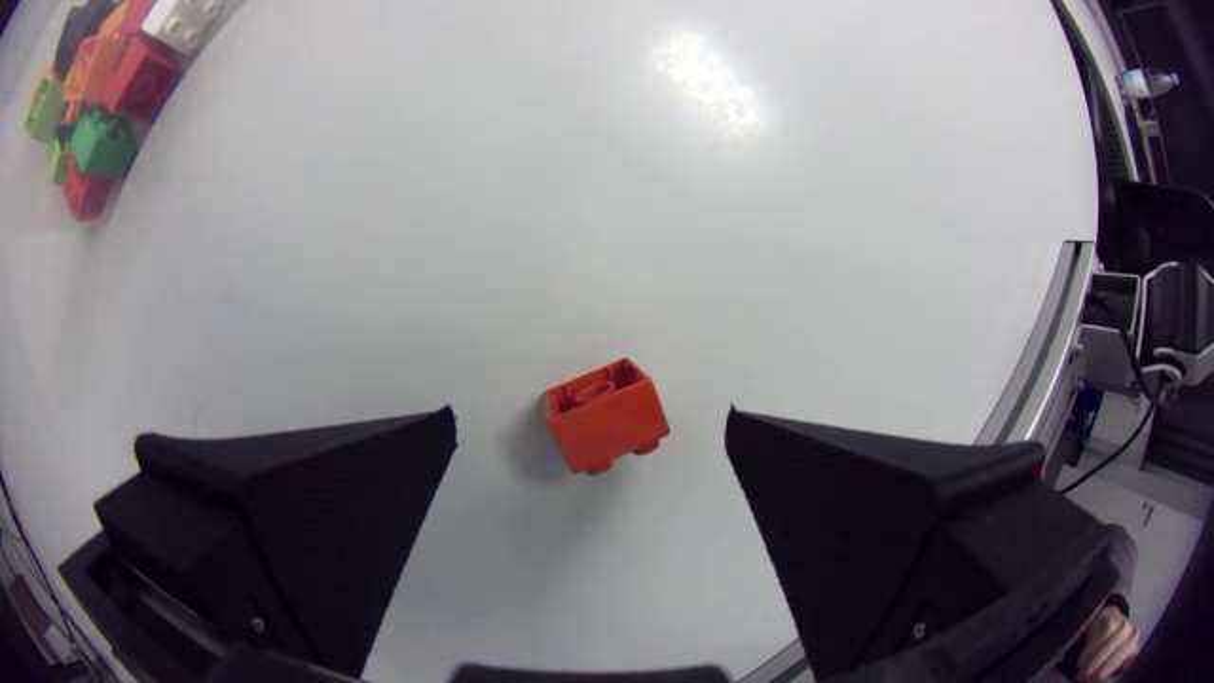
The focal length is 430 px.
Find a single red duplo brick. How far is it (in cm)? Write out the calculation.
Location: (607, 418)
Edge pixels: (554, 439), (657, 395)
Apparent size = sqrt((657 - 554)^2 + (439 - 395)^2) = 112 px
Physical size: about 3.2 cm
Distance = focal length * physical size / apparent size = 430 * 3.2 / 112 = 12.3 cm
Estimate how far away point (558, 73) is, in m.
0.137
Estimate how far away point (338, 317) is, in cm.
13.5
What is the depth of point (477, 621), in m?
0.153
